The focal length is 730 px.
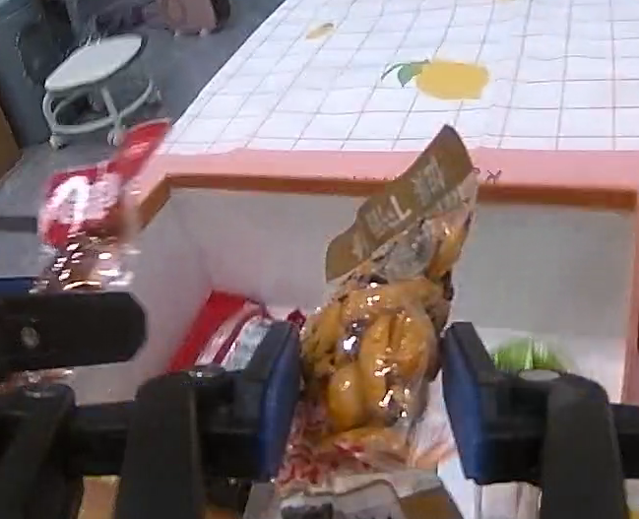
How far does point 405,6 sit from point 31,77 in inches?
45.57

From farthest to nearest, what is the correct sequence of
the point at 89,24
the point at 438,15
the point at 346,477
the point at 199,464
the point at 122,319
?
the point at 89,24 → the point at 438,15 → the point at 122,319 → the point at 346,477 → the point at 199,464

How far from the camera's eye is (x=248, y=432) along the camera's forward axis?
0.097 meters

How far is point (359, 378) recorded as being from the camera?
0.425 ft

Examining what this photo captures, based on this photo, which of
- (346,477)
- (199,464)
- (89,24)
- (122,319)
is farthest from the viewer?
(89,24)

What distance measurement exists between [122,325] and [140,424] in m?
0.088

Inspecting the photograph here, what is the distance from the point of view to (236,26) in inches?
83.23

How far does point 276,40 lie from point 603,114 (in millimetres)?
444

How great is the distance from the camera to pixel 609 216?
354mm

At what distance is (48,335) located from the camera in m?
0.146

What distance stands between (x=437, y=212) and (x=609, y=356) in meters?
0.304

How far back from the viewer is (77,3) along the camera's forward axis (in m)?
2.486

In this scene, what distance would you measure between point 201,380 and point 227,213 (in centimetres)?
36.6

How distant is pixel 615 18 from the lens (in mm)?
736

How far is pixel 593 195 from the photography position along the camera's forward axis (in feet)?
1.157

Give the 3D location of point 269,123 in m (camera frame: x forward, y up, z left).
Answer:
(0.723, 0.133, 0.050)

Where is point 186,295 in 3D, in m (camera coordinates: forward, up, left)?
(0.494, -0.025, 0.090)

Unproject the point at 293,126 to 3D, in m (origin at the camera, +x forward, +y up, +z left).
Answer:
(0.706, 0.128, 0.025)

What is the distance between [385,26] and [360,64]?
10.4 centimetres

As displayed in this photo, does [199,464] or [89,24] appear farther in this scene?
[89,24]

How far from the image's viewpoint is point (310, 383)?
0.440 feet

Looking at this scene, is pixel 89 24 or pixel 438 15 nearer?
pixel 438 15

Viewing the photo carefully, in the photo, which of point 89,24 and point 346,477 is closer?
point 346,477
